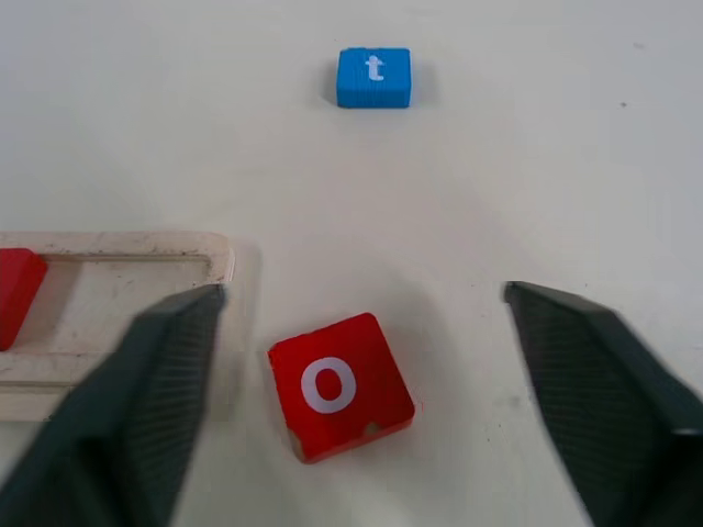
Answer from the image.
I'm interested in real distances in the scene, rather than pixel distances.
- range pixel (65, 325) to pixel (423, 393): 11.2 cm
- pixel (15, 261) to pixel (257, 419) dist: 9.3 cm
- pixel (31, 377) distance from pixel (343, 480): 9.3 cm
